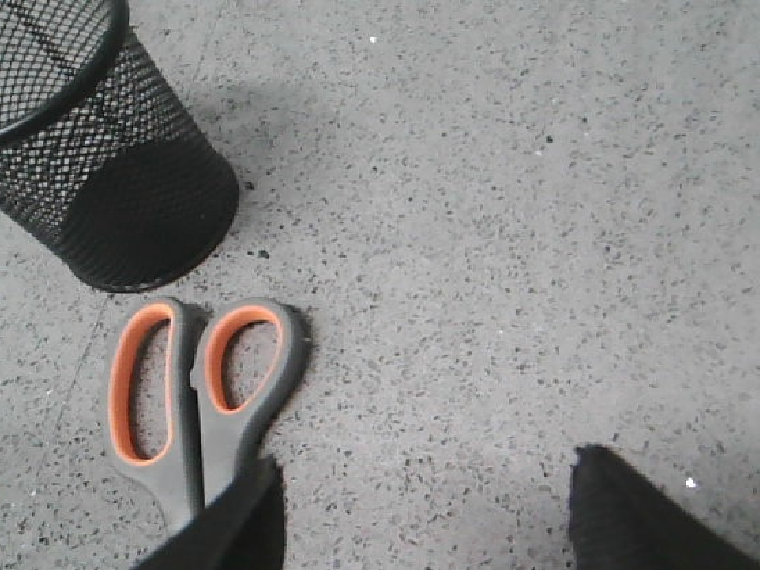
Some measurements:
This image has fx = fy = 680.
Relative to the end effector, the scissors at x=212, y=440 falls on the left.
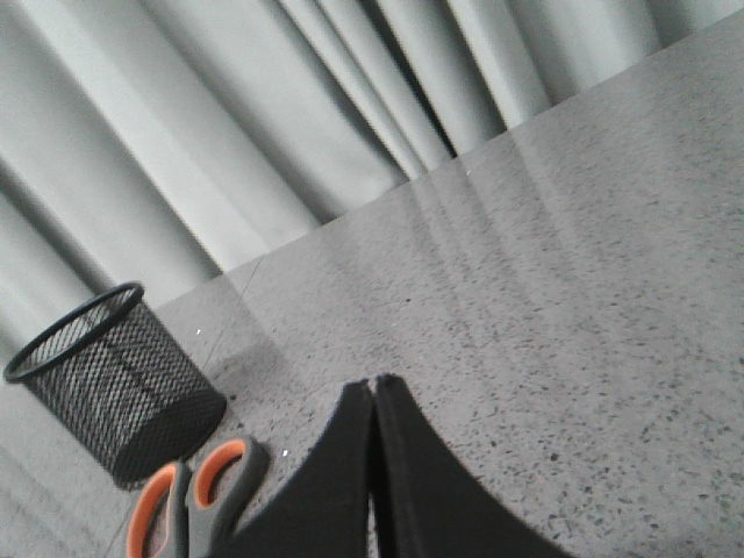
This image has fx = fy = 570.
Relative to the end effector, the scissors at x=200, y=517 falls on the left.
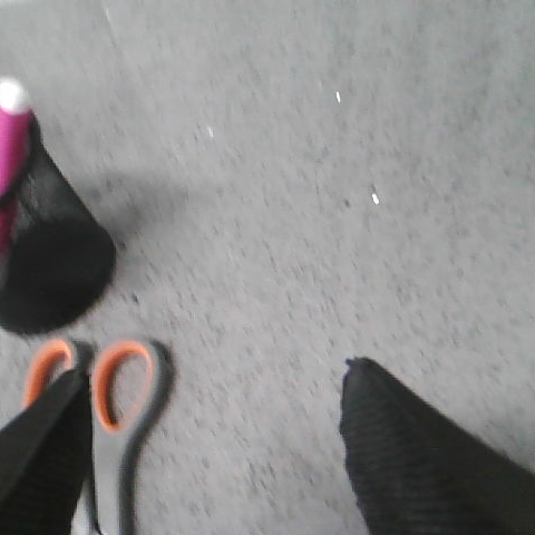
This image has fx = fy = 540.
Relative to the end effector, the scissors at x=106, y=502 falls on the left.
